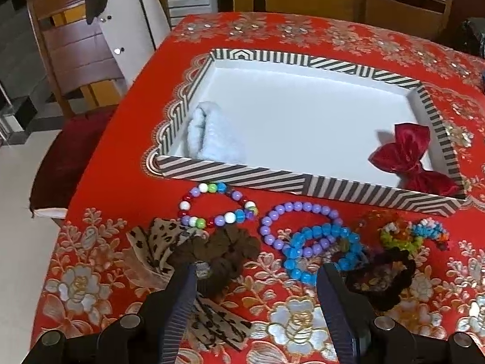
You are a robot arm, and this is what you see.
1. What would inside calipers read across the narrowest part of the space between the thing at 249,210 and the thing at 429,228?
15.3 cm.
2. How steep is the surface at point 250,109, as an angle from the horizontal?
0 degrees.
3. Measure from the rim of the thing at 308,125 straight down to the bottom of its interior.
3.4 cm.
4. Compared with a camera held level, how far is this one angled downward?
54 degrees.
